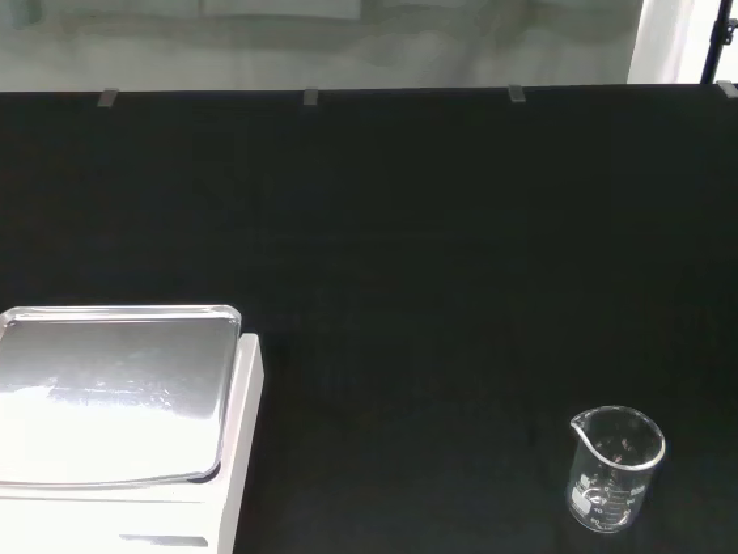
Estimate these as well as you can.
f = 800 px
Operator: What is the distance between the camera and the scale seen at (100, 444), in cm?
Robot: 53.5
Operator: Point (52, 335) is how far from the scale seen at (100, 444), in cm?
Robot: 11.7
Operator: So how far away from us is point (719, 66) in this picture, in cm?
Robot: 114.8
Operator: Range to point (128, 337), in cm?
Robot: 60.9
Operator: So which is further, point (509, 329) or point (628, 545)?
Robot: point (509, 329)
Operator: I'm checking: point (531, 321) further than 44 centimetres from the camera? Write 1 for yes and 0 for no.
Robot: 1
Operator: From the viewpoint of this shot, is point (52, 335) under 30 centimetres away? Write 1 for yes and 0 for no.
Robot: 0
